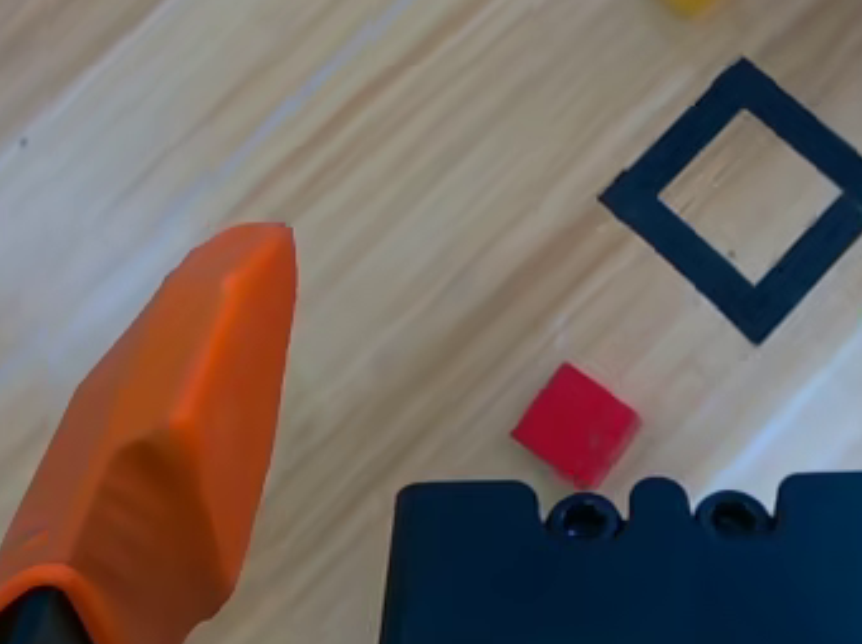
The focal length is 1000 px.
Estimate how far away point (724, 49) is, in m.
0.50
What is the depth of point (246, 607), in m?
0.45
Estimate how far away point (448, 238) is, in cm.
49.0
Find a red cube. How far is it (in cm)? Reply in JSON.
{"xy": [575, 425], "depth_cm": 41.5}
